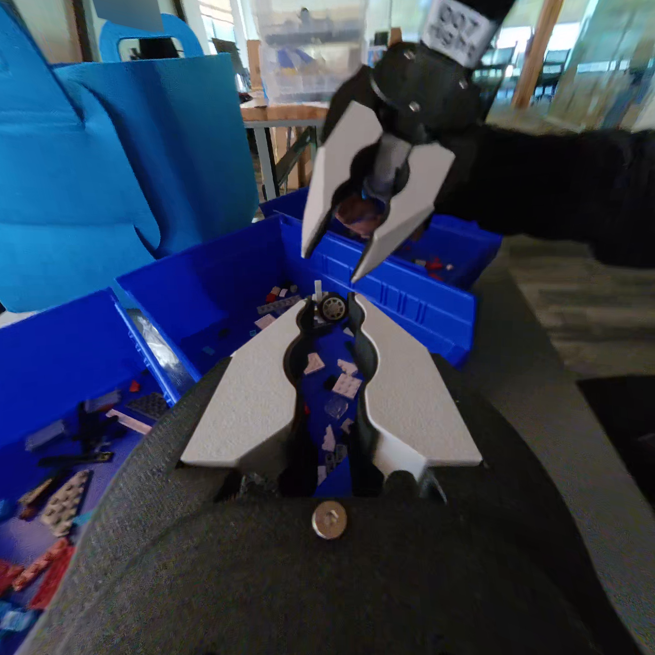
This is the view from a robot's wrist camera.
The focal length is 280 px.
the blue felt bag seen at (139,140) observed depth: 25.8 cm
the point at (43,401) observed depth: 27.2 cm
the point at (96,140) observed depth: 24.9 cm
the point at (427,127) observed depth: 17.2 cm
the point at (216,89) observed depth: 38.1 cm
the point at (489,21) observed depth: 15.3 cm
